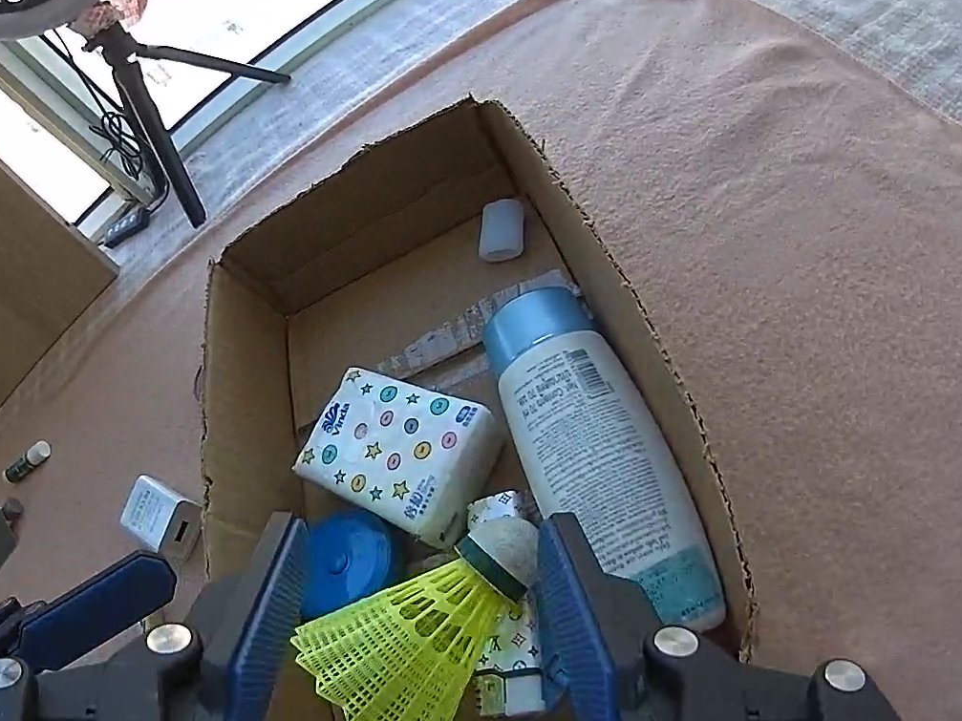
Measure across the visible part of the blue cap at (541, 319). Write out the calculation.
True size: about 4.2 cm
Opposite edges: (484, 347), (580, 301)
Apparent size = sqrt((580 - 484)^2 + (347 - 301)^2) = 106 px
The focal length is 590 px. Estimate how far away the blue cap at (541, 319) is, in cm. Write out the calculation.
Depth = focal length * true size / apparent size = 590 * 4.2 / 106 = 23.4 cm
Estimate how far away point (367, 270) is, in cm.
32.2
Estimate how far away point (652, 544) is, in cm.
15.8
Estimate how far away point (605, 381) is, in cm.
19.6
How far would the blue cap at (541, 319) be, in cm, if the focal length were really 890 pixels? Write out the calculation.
Depth = focal length * true size / apparent size = 890 * 4.2 / 106 = 35.3 cm
